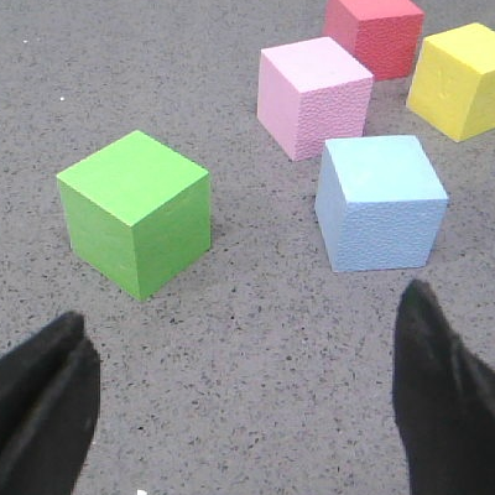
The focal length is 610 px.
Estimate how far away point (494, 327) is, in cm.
35.0
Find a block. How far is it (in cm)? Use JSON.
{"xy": [136, 198], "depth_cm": 32.1}
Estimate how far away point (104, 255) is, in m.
0.345
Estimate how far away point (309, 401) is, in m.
0.309
